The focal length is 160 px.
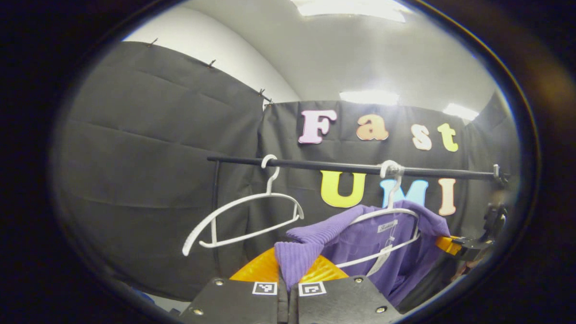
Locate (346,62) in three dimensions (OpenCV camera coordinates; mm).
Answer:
(968, -1857, 1882)

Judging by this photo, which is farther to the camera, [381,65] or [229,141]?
[381,65]

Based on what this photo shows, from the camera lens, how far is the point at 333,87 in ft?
8.942

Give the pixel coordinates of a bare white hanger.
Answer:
(246, 219)

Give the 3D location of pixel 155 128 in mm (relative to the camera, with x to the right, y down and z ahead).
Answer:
(-713, -218, 585)

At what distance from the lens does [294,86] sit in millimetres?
2876

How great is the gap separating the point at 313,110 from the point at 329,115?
167mm

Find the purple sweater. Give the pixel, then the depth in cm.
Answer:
(361,240), 20.6 cm

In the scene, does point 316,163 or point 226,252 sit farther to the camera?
point 226,252

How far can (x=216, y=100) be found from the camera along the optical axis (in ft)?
3.142

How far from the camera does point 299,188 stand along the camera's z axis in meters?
1.080

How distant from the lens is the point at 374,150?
98.3 centimetres

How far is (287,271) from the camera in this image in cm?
8.0

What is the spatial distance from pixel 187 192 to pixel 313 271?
0.890 meters

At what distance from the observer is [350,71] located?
2.102 m

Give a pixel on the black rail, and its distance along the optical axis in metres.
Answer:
(342,167), 0.291 metres

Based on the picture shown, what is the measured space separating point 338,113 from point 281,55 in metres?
1.747

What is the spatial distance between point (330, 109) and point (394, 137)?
585mm

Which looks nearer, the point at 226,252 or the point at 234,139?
the point at 226,252

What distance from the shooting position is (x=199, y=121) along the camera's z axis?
842 millimetres
